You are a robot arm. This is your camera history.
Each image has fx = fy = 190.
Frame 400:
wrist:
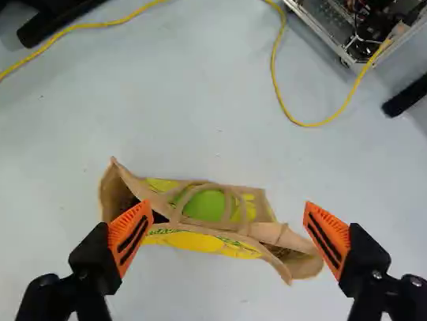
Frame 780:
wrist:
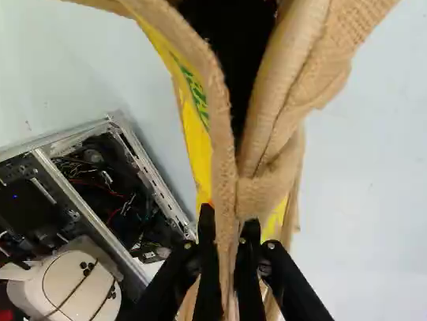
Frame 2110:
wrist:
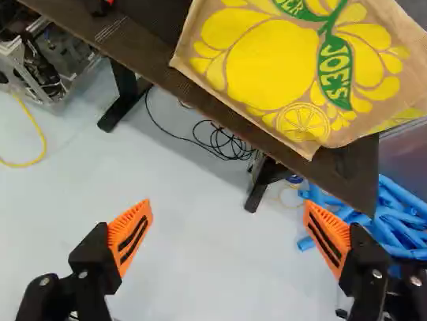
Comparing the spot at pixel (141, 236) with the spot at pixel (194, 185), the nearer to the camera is the spot at pixel (141, 236).
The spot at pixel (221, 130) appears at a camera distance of 120.5cm.
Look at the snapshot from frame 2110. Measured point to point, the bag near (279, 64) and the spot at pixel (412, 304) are 40.1cm apart.
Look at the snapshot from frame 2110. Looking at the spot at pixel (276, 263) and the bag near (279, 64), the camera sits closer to the bag near (279, 64).
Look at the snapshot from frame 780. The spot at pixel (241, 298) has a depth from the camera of 9.1cm.
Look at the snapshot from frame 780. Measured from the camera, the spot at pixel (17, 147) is 31.7cm away.
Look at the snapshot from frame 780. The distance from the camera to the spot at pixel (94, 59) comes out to 57.2cm.
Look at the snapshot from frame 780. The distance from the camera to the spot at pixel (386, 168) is 53.4cm.
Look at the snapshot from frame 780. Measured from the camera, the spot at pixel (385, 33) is 41.3cm away.
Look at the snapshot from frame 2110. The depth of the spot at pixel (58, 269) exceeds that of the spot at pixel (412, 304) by 71.4cm.
